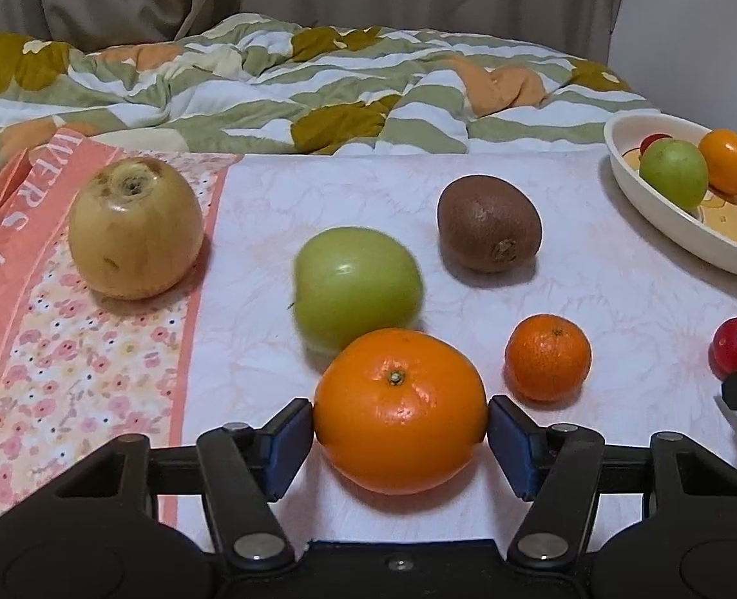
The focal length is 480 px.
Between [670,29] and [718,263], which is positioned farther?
[670,29]

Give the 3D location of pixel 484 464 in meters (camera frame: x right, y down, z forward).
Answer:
(0.043, 0.063, 0.172)

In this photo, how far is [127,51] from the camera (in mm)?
852

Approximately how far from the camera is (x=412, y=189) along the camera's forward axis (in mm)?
294

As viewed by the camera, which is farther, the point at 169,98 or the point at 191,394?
the point at 169,98

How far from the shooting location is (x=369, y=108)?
777 mm

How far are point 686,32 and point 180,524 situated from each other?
51.41 inches

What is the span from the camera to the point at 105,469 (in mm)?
88

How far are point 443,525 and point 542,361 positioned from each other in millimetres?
72

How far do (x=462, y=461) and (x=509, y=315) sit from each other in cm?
10.2

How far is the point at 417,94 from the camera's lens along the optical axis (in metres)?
0.72

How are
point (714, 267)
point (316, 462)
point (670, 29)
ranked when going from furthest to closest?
point (670, 29) → point (714, 267) → point (316, 462)

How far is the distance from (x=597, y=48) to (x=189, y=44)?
1154mm

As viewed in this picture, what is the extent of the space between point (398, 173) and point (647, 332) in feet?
0.60

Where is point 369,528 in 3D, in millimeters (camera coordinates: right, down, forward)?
(-1, 80, 155)

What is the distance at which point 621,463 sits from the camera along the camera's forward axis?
0.09 metres

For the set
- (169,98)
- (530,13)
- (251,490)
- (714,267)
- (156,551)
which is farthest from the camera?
(530,13)

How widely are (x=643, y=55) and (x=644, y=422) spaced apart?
1279 mm

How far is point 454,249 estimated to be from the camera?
231 mm

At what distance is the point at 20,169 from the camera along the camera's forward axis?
288mm

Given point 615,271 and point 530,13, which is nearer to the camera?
point 615,271

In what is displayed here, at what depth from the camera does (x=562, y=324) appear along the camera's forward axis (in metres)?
0.18

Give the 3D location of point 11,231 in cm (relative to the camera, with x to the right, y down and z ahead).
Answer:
(-24.7, -4.6, 26.3)
